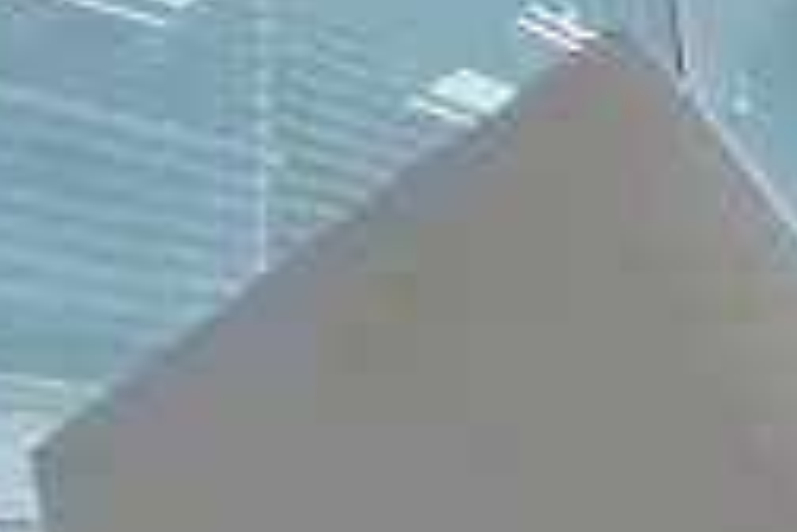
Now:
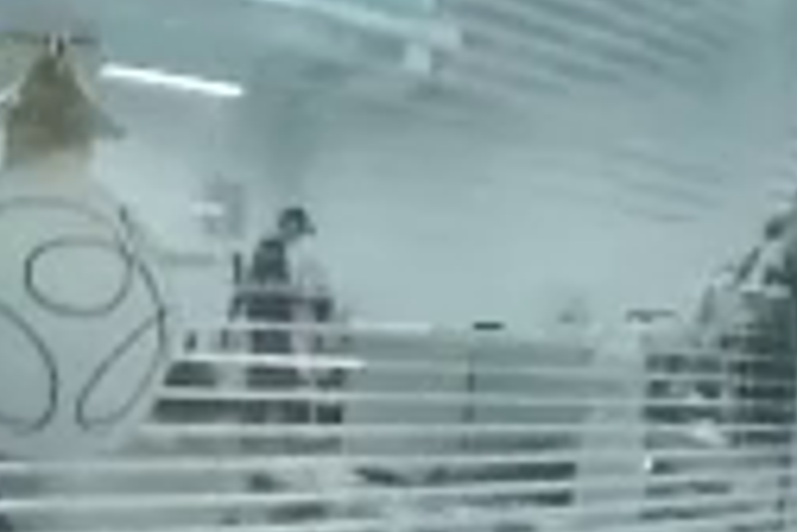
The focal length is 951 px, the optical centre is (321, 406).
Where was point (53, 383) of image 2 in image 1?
out of view
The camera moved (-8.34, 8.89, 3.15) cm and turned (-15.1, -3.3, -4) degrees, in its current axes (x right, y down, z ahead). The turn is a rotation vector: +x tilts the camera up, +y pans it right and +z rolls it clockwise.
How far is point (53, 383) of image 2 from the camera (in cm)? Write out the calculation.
Match in image 1: out of view, so can't triangulate
Depth ≈ 37.0 cm
